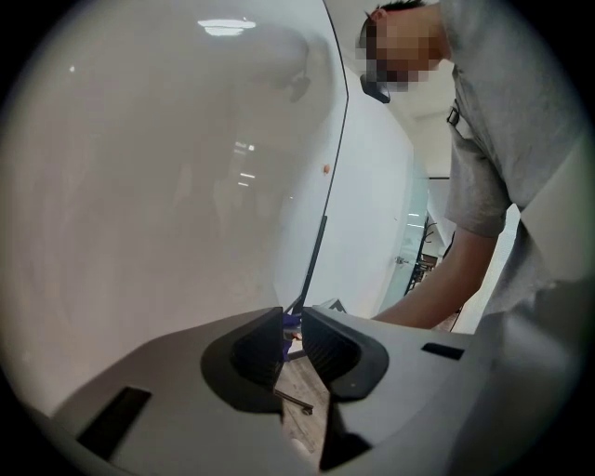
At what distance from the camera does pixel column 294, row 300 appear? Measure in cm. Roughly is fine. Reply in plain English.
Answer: Roughly 48 cm from the viewpoint.
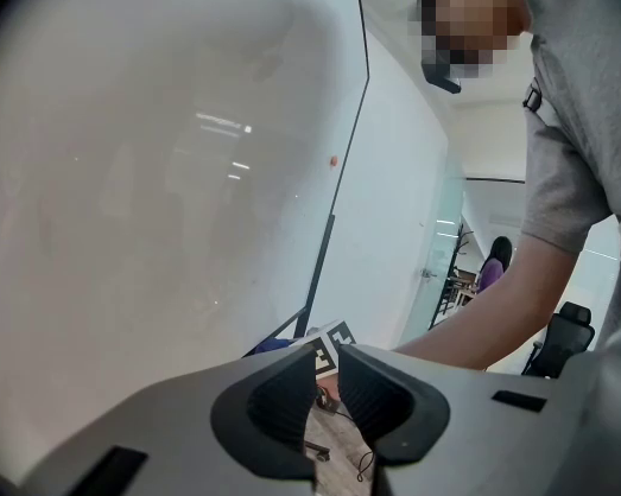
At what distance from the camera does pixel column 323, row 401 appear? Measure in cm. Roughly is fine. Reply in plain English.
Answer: Roughly 26 cm from the viewpoint.
